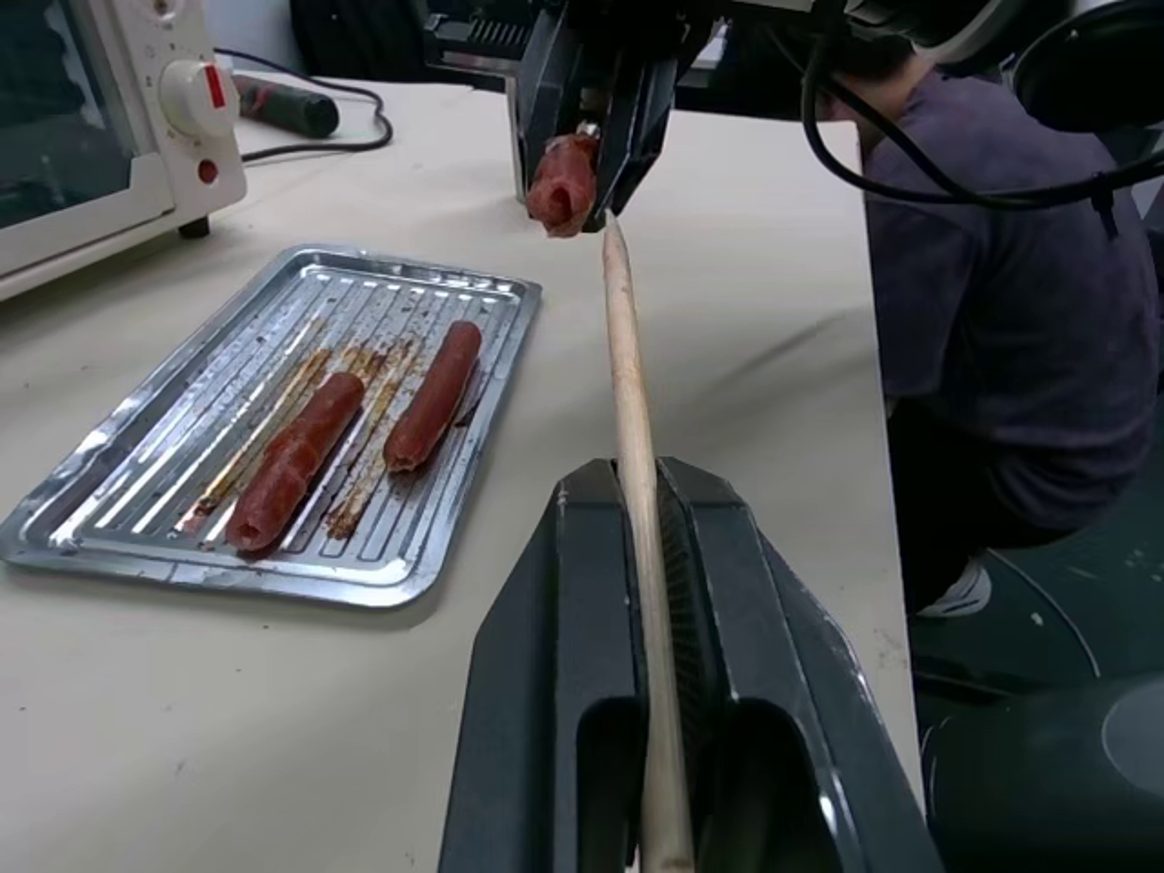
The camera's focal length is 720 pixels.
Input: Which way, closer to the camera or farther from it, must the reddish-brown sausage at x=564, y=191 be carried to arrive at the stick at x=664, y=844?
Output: closer
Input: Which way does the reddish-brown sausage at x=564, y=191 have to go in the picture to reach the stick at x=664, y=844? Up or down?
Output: down
